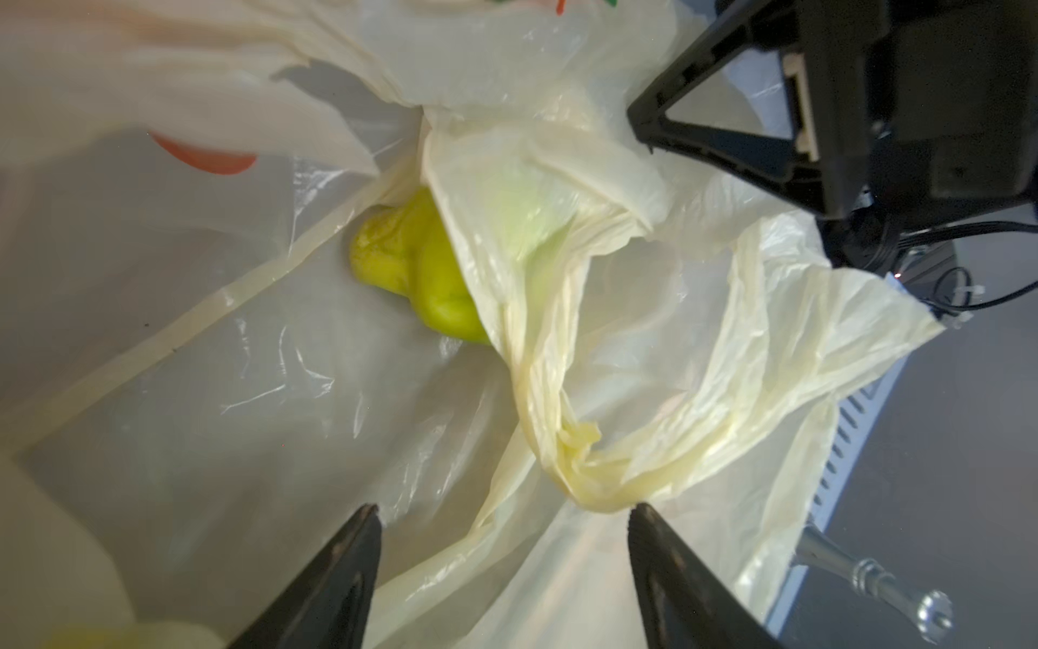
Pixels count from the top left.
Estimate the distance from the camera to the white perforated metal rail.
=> 23.6 centimetres
